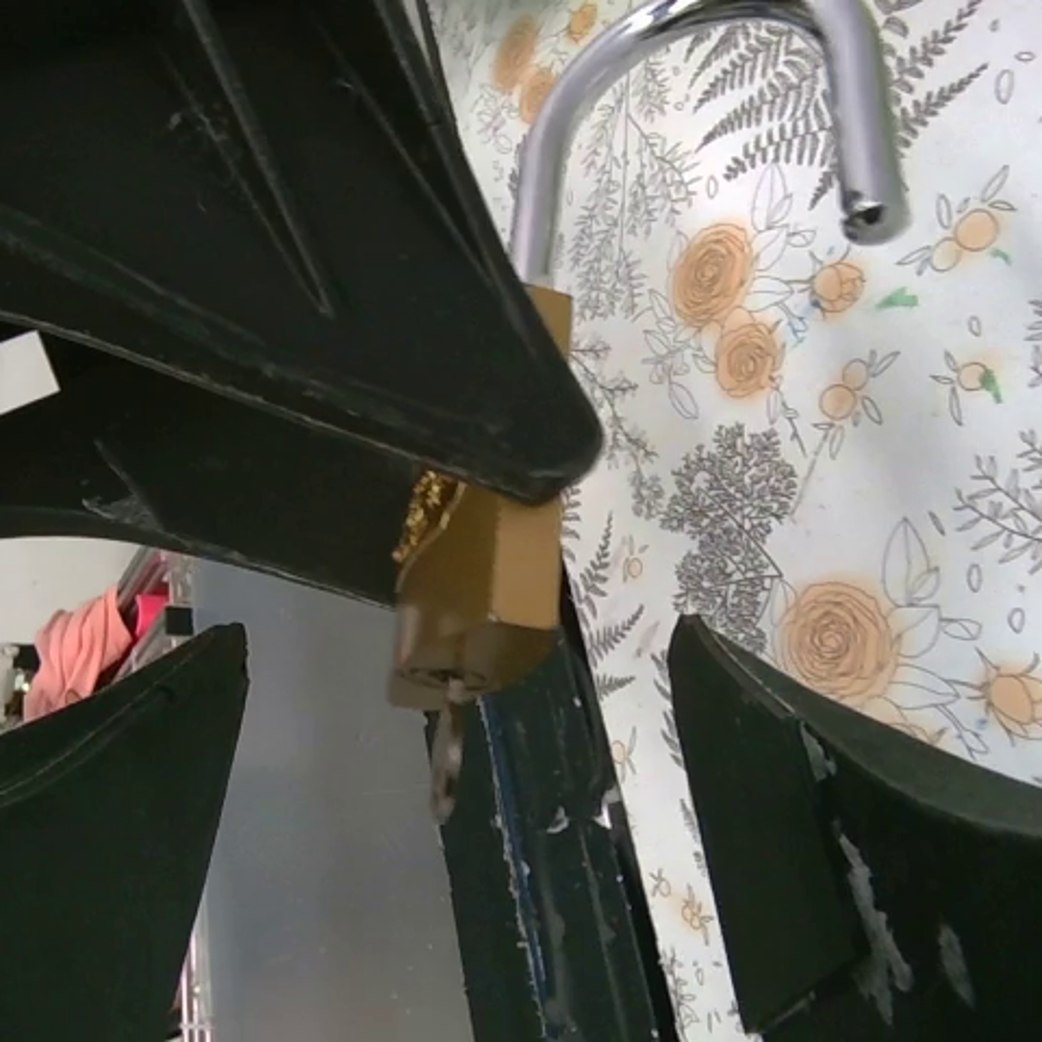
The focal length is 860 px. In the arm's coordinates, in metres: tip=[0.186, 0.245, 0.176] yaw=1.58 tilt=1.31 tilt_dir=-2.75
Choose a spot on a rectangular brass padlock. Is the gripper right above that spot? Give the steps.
Rectangular brass padlock: pixel (478, 554)
Going straight down, the gripper lands at: (932, 677)
Error right in the image ≈ 0.036 m, ignoring height (the point only appears left of the landing spot because of the viewpoint)
Error up in the image ≈ 0.007 m
Image right, in the arm's axes = (cos(yaw), sin(yaw)) = (cos(1.58), sin(1.58)) = (-0.009, 1.000)
Image up, in the arm's axes = (-sin(yaw), cos(yaw)) = (-1.000, -0.009)
Move = error right · image right + error up · image up = 0.036 · (-0.009, 1.000) + 0.007 · (-1.000, -0.009) = (-0.007, 0.036) m
Goal = tip + move = (0.186, 0.245) + (-0.007, 0.036) = (0.179, 0.281) m
Distance to move = √((-0.007)² + 0.036²) = 0.037 m
Lined up (within 0.02 m)? 0.037 ≥ 0.02, so no
